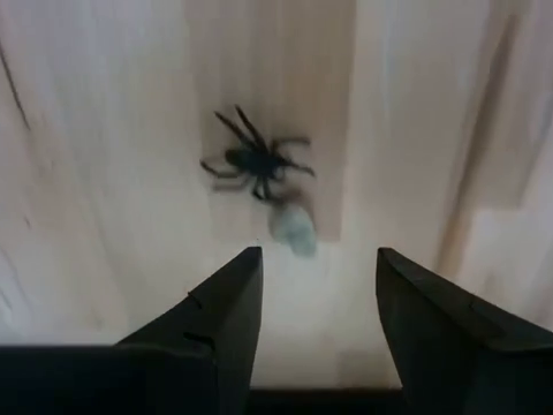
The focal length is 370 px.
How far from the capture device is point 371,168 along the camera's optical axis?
11.1 centimetres

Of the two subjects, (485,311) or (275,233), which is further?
(275,233)

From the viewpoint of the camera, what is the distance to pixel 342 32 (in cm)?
9.3

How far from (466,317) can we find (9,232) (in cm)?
14.0

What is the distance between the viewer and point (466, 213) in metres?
0.116

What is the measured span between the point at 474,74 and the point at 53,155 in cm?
12.2

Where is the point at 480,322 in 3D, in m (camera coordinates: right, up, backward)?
(0.036, -0.020, -0.063)

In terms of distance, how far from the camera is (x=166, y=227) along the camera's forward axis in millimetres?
125

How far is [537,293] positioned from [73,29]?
168mm

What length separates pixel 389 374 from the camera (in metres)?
0.156

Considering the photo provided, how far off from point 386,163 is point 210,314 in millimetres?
69

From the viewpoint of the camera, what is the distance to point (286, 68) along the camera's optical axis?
98 mm

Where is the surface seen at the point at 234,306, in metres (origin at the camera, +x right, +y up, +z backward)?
(-0.008, -0.019, -0.072)

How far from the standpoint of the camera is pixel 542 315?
136 millimetres

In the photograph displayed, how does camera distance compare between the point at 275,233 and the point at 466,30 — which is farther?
the point at 275,233

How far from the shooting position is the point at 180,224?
0.124 m

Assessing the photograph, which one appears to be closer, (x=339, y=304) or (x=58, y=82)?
(x=58, y=82)
